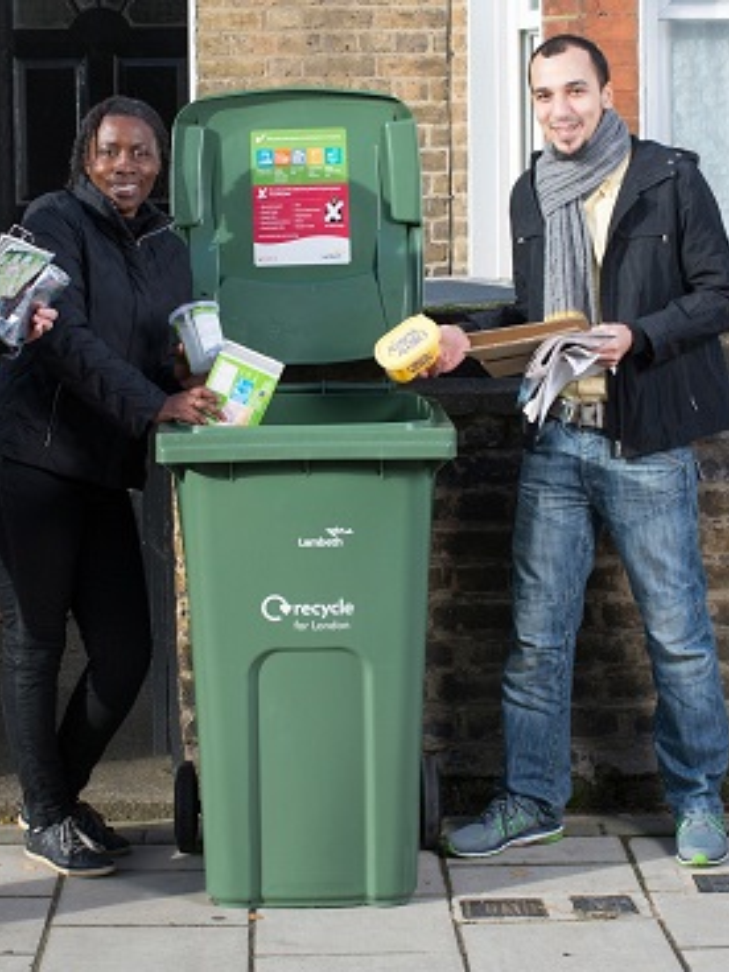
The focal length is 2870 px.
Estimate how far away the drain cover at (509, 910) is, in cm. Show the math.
Endpoints: (459, 910), (547, 908)
Actual size ≈ 19.0 cm
Size in pixels = √((547 − 459)² + (910 − 908)²) = 88 px
Depth = focal length × actual size ÷ size in pixels = 2870 × 19.0 ÷ 88 = 619.7 cm
